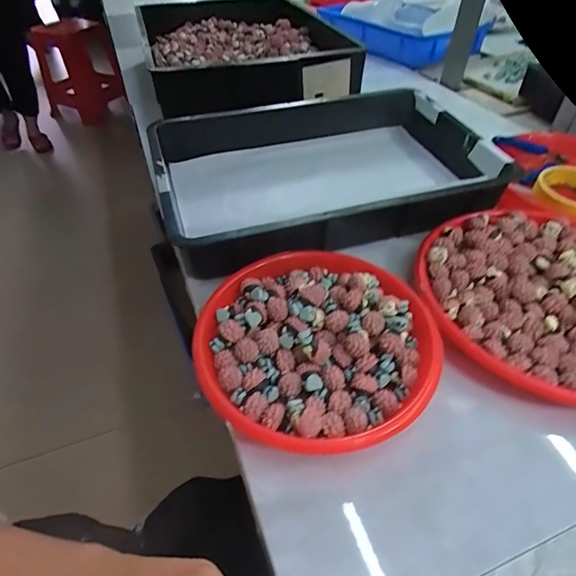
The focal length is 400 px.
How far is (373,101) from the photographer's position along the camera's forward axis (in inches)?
23.40

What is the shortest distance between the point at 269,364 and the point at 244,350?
23 mm

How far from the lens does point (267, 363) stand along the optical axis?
329mm

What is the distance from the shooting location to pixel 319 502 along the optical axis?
0.891ft

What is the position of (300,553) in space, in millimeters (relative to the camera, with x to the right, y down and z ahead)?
(8, 166, 252)

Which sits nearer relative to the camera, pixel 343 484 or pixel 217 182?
pixel 343 484

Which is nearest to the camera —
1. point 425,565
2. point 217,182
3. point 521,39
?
point 425,565

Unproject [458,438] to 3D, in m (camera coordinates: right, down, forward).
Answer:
(0.125, 0.111, 0.297)

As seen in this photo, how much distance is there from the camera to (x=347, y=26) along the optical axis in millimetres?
987

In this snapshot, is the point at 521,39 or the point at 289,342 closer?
the point at 289,342

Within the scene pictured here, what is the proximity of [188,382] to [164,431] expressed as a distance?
5.60 inches

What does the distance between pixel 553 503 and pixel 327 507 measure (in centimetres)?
15.0

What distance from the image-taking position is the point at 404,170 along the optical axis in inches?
22.01

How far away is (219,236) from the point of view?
0.372 metres

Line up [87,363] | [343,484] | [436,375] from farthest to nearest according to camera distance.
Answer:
[87,363] → [436,375] → [343,484]

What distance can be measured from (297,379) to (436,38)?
86.4 cm

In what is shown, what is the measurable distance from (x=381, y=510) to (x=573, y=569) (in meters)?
0.115

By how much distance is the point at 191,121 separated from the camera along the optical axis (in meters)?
0.536

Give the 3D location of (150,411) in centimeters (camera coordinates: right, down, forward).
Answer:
(-38.2, 34.3, 112.1)

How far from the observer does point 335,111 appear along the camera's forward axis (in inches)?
23.40

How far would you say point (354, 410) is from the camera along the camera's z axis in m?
0.294

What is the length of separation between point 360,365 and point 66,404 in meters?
1.927

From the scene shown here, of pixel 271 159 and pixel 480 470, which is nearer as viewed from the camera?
pixel 480 470
